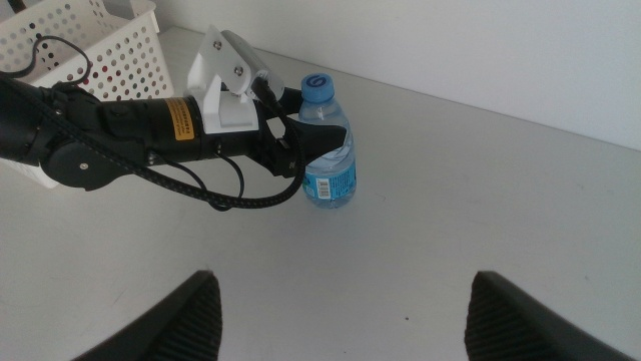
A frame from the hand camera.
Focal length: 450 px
> Which is closer to where the photo was taken from, the spot at pixel (x=468, y=23) or the spot at pixel (x=255, y=310)?
A: the spot at pixel (x=255, y=310) B: the spot at pixel (x=468, y=23)
A
> How much more distant from the viewpoint is the spot at pixel (x=98, y=182) than the spot at pixel (x=196, y=274)?
A: 12.2 cm B: 23.6 cm
B
> Report the depth value at the spot at pixel (x=80, y=320).
A: 47.1 cm B: 22.8 cm
A
> What's the depth of the spot at pixel (x=158, y=93) in this frame?
A: 103.2 cm B: 69.8 cm
B
> i need the depth for the spot at pixel (x=575, y=89)
A: 56.7 cm B: 99.0 cm
A
